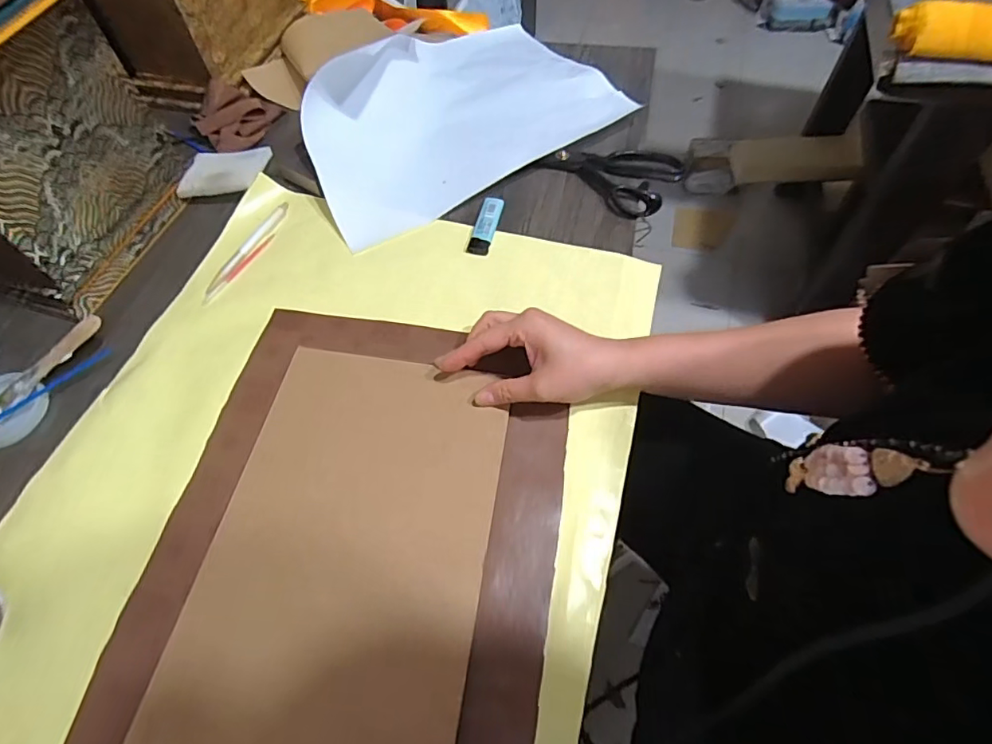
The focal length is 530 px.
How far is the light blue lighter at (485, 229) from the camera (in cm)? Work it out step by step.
Opposite edges: (496, 197), (475, 254)
Real size ≈ 6.6 cm
Size in the image = √((496 - 475)² + (254 - 197)²) = 61 px
Depth = focal length × real size / size in the image = 530 × 6.6 / 61 = 57.3 cm
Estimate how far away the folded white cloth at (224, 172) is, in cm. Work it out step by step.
Opposite edges: (176, 193), (271, 150)
Real size ≈ 12.6 cm
Size in the image = √((271 - 176)² + (193 - 150)²) = 104 px
Depth = focal length × real size / size in the image = 530 × 12.6 / 104 = 64.2 cm
